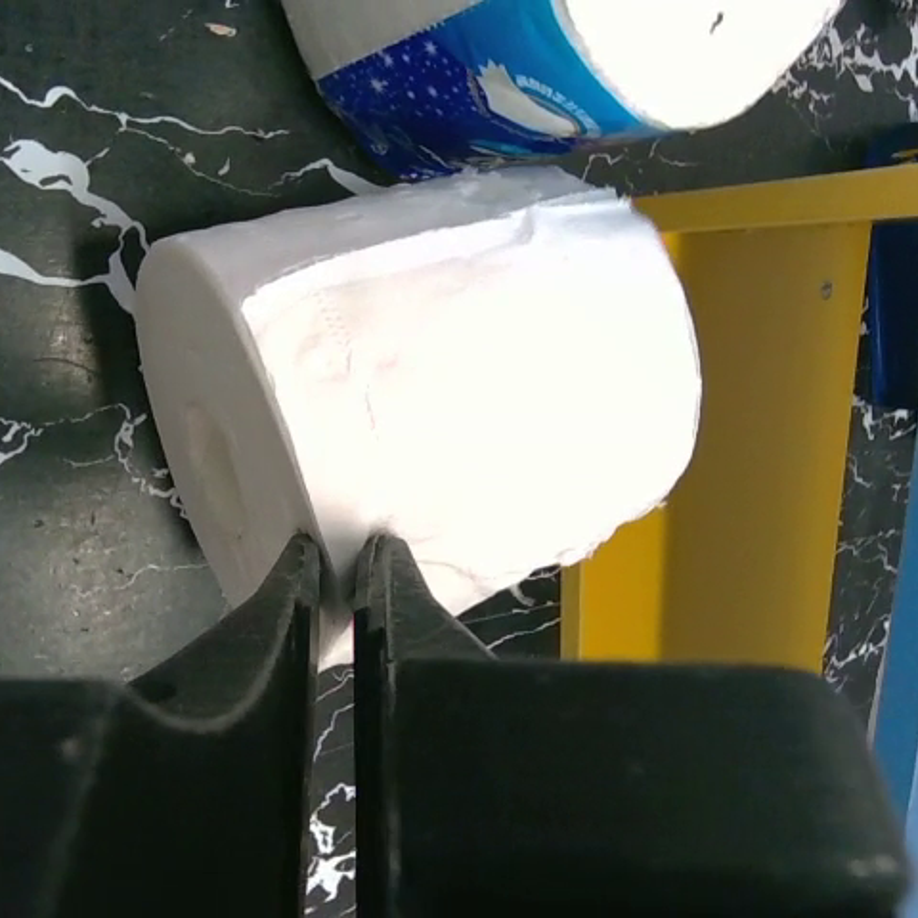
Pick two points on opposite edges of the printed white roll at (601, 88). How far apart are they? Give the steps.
Real span ≈ 11.8 cm
Endpoints: (320, 88), (767, 88)
Apparent span = 767 − 320 = 447 px
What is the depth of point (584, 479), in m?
0.164
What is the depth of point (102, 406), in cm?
21.5
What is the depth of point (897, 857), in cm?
3.0
